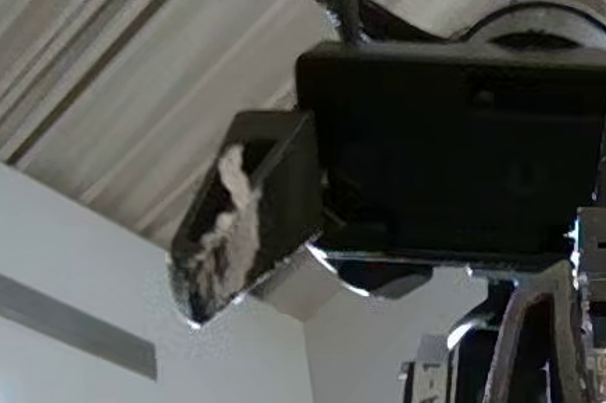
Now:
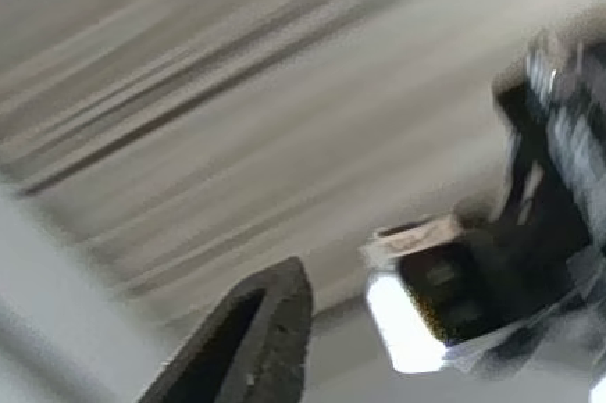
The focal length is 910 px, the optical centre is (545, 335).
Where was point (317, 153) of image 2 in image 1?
[285, 38]
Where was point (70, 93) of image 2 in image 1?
[16, 44]
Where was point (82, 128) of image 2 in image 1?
[42, 77]
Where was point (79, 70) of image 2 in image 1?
[16, 16]
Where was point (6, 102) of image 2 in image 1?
out of view
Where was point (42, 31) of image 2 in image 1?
out of view
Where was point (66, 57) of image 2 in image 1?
out of view
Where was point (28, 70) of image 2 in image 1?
out of view
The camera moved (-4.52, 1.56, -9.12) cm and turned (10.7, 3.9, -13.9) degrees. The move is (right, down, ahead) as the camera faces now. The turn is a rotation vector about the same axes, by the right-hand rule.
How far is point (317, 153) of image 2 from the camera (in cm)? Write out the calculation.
Match in image 1: (285, 38)
Lens distortion: small
Without the rotation = (285, 38) rotated by (-10.7, -3.9, 13.9) degrees = (289, 153)
Disparity in x = 289 - 317 = -28 px
Pixels from centre = 289 - 545 = -256 px
Depth = (focal length × move right - pixels from centre × move ahead) / disparity = (910 × (-4.52) - (-256) × (-9.12)) / (-28) = (-4113.2 - 2334.72) / (-28) = -6447.92 / (-28) = 230.3 cm
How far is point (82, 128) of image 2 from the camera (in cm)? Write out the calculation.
Match in image 1: (42, 77)
Lens distortion: small
Without the rotation = (42, 77) rotated by (-10.7, -3.9, 13.9) degrees = (42, 128)
Disparity in x = 42 - 82 = -40 px
Pixels from centre = 42 - 545 = -503 px
Depth = (focal length × move right - pixels from centre × move ahead) / disparity = (910 × (-4.52) - (-503) × (-9.12)) / (-40) = (-4113.2 - 4587.36) / (-40) = -8700.56 / (-40) = 217.5 cm
